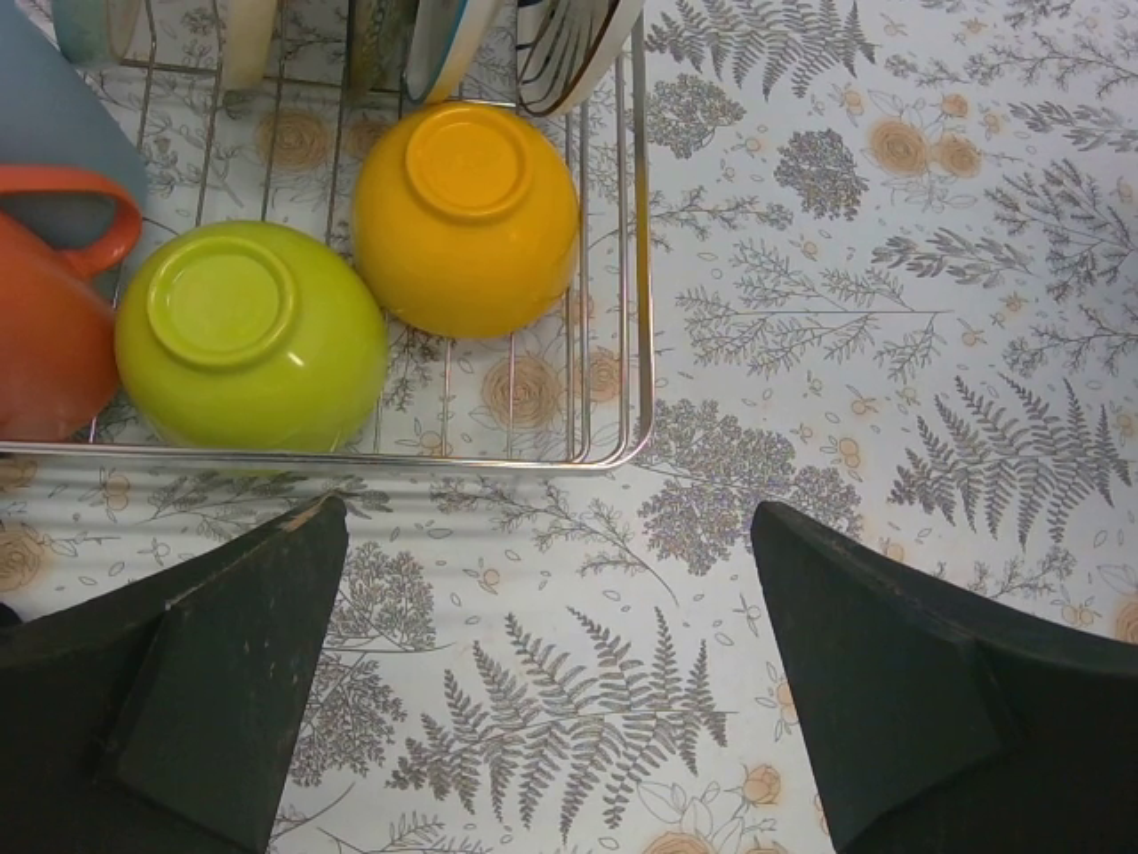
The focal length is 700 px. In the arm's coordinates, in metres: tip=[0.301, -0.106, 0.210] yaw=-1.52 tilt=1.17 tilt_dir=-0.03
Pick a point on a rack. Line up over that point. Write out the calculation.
Rack: pixel (555, 399)
Spot straight below the gripper: (475, 583)
Offset right in the picture ≈ 0.037 m
Offset up in the picture ≈ 0.092 m
Picture right, in the arm's axes = (cos(yaw), sin(yaw)) = (cos(-1.52), sin(-1.52)) = (0.051, -0.999)
Picture up, in the arm's axes = (-sin(yaw), cos(yaw)) = (0.999, 0.051)
Move = offset right * picture right + offset up * picture up = 0.037 * (0.051, -0.999) + 0.092 * (0.999, 0.051) = (0.094, -0.032) m
New position = tip + move = (0.301, -0.106) + (0.094, -0.032) = (0.395, -0.138) m
Distance to move = sqrt(0.094^2 + (-0.032)^2) = 0.099 m
Lined up before the move (within 0.02 m)? 0.099 >= 0.02, so no
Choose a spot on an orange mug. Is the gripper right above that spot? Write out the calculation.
Orange mug: pixel (57, 324)
Spot straight below the gripper: (475, 583)
Offset right in the picture ≈ -0.160 m
Offset up in the picture ≈ 0.081 m
Picture right, in the arm's axes = (cos(yaw), sin(yaw)) = (cos(-1.52), sin(-1.52)) = (0.051, -0.999)
Picture up, in the arm's axes = (-sin(yaw), cos(yaw)) = (0.999, 0.051)
Move = offset right * picture right + offset up * picture up = -0.160 * (0.051, -0.999) + 0.081 * (0.999, 0.051) = (0.073, 0.164) m
New position = tip + move = (0.301, -0.106) + (0.073, 0.164) = (0.374, 0.058) m
Distance to move = sqrt(0.073^2 + 0.164^2) = 0.180 m
Lined up (within 0.02 m)? 0.180 >= 0.02, so no
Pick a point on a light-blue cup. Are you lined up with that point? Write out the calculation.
Light-blue cup: pixel (54, 120)
Spot straight below the gripper: (475, 583)
Offset right in the picture ≈ -0.169 m
Offset up in the picture ≈ 0.155 m
Picture right, in the arm's axes = (cos(yaw), sin(yaw)) = (cos(-1.52), sin(-1.52)) = (0.051, -0.999)
Picture up, in the arm's axes = (-sin(yaw), cos(yaw)) = (0.999, 0.051)
Move = offset right * picture right + offset up * picture up = -0.169 * (0.051, -0.999) + 0.155 * (0.999, 0.051) = (0.146, 0.177) m
New position = tip + move = (0.301, -0.106) + (0.146, 0.177) = (0.447, 0.071) m
Distance to move = sqrt(0.146^2 + 0.177^2) = 0.229 m
Lined up (within 0.02 m)? 0.229 >= 0.02, so no
